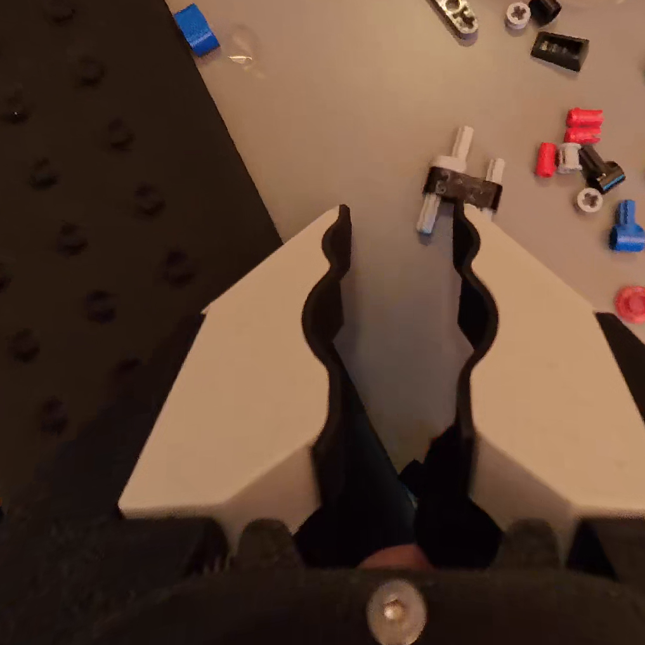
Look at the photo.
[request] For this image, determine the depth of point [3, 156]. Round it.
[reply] 16 cm.
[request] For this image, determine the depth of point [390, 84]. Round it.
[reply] 15 cm.
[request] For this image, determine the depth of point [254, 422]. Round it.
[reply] 8 cm.
